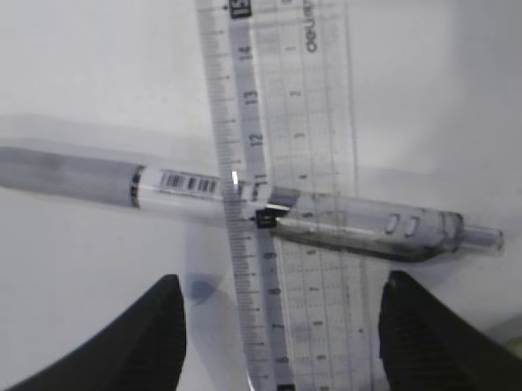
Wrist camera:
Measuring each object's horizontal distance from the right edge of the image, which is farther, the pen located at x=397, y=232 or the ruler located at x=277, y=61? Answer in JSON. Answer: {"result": "the ruler"}
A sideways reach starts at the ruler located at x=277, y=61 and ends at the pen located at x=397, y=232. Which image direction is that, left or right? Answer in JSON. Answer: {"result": "right"}
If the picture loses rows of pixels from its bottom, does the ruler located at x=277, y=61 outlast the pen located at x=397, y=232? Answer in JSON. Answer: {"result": "yes"}
